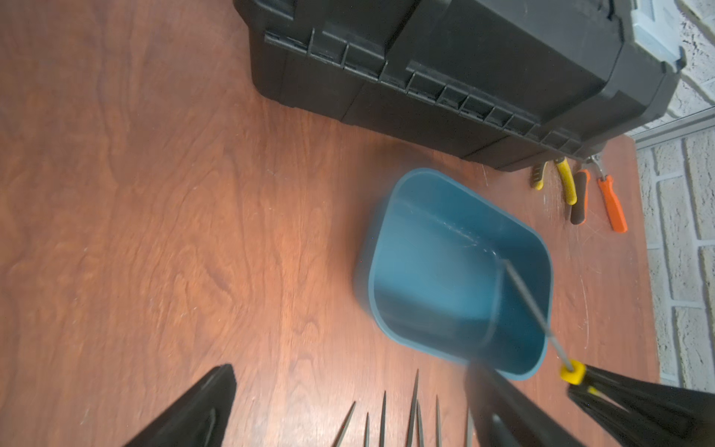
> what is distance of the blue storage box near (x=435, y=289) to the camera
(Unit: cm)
32.0
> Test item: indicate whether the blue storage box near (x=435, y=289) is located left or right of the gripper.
right
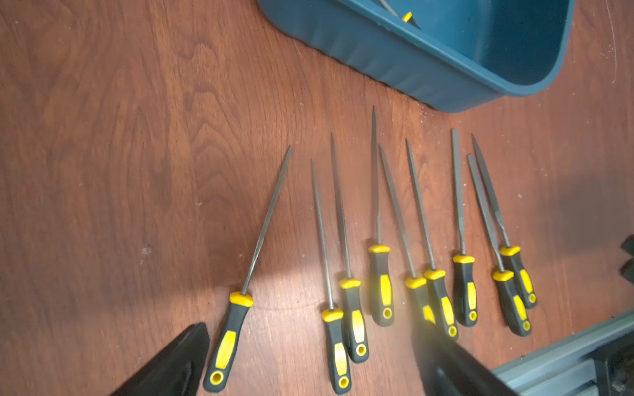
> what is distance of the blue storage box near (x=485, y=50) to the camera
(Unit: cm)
22.1
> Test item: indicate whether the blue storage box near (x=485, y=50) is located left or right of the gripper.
right
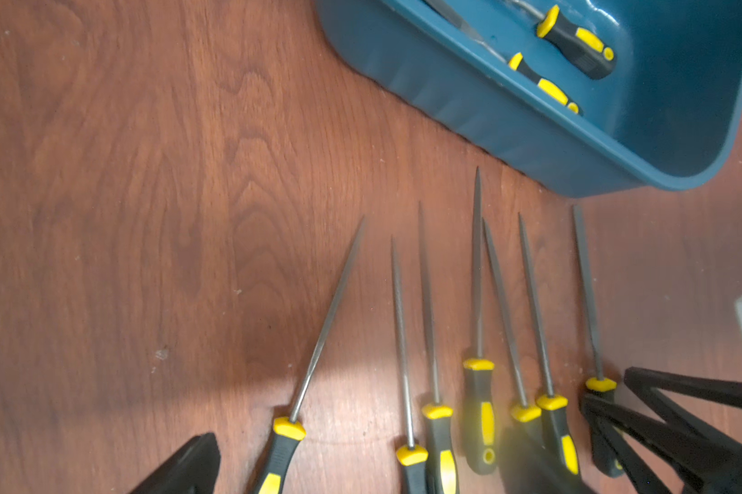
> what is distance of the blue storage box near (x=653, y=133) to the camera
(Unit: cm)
20.2
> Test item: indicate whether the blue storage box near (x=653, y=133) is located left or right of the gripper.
right
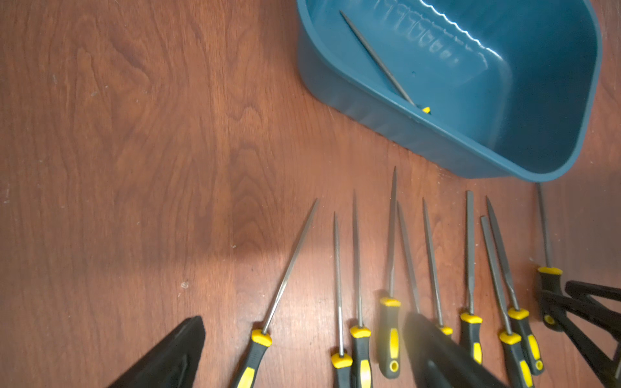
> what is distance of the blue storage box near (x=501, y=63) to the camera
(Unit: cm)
23.0
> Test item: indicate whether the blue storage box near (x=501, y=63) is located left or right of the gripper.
right
